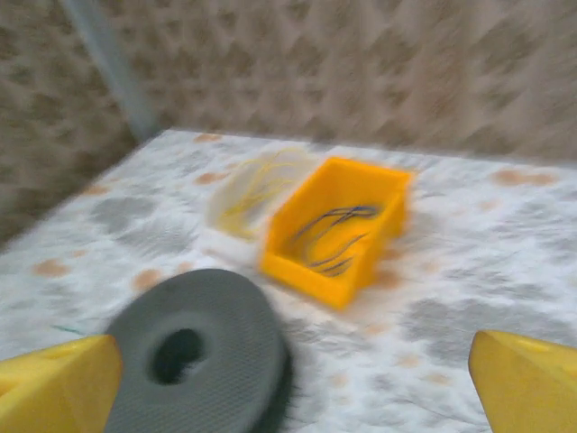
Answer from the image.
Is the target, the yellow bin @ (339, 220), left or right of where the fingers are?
Right
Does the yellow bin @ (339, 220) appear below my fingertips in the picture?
No
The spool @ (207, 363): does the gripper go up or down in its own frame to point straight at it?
Down
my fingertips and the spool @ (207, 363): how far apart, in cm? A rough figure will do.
24 cm
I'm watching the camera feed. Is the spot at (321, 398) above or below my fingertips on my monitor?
Below
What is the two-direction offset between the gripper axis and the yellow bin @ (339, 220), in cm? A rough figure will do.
Right by 7 cm; down by 14 cm
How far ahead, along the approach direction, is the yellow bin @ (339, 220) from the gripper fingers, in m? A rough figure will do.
0.36 m
